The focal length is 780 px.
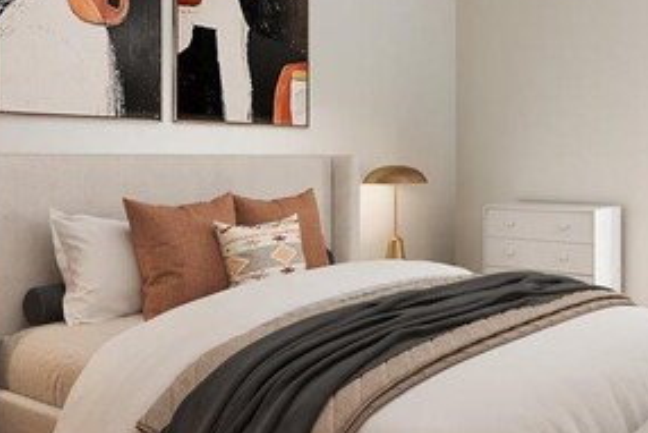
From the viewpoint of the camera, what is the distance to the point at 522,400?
1912mm

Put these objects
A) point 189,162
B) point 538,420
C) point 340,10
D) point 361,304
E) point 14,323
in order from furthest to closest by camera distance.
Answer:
point 340,10
point 189,162
point 14,323
point 361,304
point 538,420

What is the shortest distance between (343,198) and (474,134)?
158cm

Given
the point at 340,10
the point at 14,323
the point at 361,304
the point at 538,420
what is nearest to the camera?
the point at 538,420

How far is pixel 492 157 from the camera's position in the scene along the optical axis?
5537 mm

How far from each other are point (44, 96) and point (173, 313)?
132 centimetres

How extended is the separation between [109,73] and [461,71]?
113 inches

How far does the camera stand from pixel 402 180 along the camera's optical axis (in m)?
4.66

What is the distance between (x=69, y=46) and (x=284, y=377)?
212 cm

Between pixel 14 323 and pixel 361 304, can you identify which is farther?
pixel 14 323

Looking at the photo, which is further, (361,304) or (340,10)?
(340,10)

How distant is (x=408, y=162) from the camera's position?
17.4ft

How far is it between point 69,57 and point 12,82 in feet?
0.90

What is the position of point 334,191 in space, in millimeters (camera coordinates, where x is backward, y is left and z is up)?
(-4555, -74, 150)

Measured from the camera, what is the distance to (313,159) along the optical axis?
444 cm

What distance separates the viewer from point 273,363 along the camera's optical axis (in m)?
2.10

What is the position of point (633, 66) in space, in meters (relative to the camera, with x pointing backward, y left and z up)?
(-4.77, -2.01, 0.97)

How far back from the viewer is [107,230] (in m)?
3.31

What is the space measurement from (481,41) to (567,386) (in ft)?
13.0

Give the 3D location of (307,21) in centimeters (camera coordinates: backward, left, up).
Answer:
(-453, 9, 114)

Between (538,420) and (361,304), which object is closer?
(538,420)

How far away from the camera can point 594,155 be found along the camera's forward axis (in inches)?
197

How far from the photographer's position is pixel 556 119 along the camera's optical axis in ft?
17.0
